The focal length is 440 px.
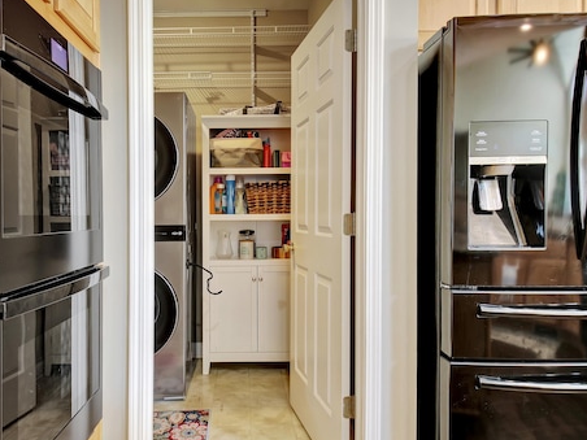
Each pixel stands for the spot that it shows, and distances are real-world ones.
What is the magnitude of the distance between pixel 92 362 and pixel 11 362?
0.56m

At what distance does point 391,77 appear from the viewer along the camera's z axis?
1733 mm

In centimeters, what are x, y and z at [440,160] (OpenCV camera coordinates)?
(50, -20, 156)

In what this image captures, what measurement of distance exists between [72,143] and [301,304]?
151cm

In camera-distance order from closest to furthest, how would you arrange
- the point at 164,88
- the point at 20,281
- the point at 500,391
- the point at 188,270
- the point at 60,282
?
the point at 20,281 < the point at 60,282 < the point at 500,391 < the point at 188,270 < the point at 164,88

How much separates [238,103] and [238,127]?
0.57 metres

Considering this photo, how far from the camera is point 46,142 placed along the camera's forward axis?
3.66ft

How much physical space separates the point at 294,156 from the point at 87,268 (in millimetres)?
1472

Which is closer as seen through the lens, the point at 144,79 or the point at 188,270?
the point at 144,79

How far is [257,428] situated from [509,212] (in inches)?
66.8

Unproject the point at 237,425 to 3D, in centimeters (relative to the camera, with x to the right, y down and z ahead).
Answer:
(-32, 115, 240)

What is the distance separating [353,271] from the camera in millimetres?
1858

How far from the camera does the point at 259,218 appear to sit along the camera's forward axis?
10.5 ft

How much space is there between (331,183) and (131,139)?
87 cm

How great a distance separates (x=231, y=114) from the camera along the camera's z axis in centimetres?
319

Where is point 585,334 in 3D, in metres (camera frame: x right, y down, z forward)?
(0.94, 0.37, 1.52)

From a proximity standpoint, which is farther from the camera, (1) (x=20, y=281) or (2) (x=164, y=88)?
(2) (x=164, y=88)

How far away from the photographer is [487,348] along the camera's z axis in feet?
4.94

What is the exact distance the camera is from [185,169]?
2.66 m

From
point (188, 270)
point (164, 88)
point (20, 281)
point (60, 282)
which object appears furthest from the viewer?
point (164, 88)

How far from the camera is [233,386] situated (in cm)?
293

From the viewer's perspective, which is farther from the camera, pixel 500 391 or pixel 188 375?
pixel 188 375

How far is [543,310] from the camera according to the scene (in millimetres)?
1500
